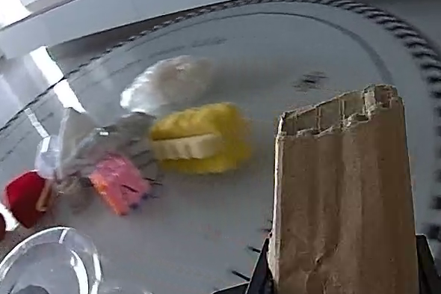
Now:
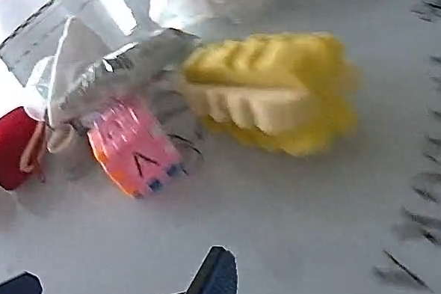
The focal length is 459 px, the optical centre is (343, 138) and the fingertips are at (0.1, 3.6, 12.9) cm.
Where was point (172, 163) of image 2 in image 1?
[145, 192]
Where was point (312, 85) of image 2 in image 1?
[221, 130]
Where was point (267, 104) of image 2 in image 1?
[198, 142]
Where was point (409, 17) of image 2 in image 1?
[290, 90]
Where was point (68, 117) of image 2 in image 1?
[72, 171]
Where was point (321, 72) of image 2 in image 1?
[225, 122]
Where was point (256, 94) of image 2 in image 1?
[192, 139]
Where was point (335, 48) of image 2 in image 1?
[234, 110]
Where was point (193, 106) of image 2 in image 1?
[156, 155]
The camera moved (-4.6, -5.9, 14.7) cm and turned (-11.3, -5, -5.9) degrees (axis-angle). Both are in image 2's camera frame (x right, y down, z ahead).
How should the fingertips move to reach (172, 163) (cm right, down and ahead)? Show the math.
Match in image 1: (145, 192)
Lens distortion: large, but it mostly cancels out here
Without the rotation = (145, 192) rotated by (11.3, 5, 5.9) degrees = (191, 83)
Parallax in y = 83 - 163 = -80 px
Pixels from centre = 83 - 138 = -55 px
Depth = (focal length * move down - pixels from centre * move ahead) / parallax = (459 * (-5.9) - (-55) * 14.7) / (-80) = (-2708.1 - (-808.5)) / (-80) = -1899.6 / (-80) = 23.7 cm
Right of the camera ~ -9.3 cm
Down from the camera ~ 1.4 cm
Offset = (right, down, depth) - fingertips = (-9.3, 1.4, 23.7) - (0.1, 3.6, 12.9) = (-9.4, -2.2, 10.8) cm
Between the fingers? no
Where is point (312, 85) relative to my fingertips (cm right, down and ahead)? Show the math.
Match in image 1: (221, 130)
Lens distortion: small
Without the rotation = (221, 130) rotated by (11.3, 5, 5.9) degrees = (267, 28)
Parallax in y = 28 - 85 = -57 px
Pixels from centre = 28 - 138 = -110 px
Depth = (focal length * move down - pixels from centre * move ahead) / parallax = (459 * (-5.9) - (-110) * 14.7) / (-57) = (-2708.1 - (-1617)) / (-57) = -1091.1 / (-57) = 19.1 cm
Right of the camera = (x - centre x) * depth / focal length = (312 - 343) * 19.1 / 459 = -1.3 cm
Down from the camera = (y - centre y) * depth / focal length = (85 - 138) * 19.1 / 459 = -2.2 cm
Offset = (right, down, depth) - fingertips = (-1.3, -2.2, 19.1) - (0.1, 3.6, 12.9) = (-1.4, -5.8, 6.2) cm
Between the fingers? no
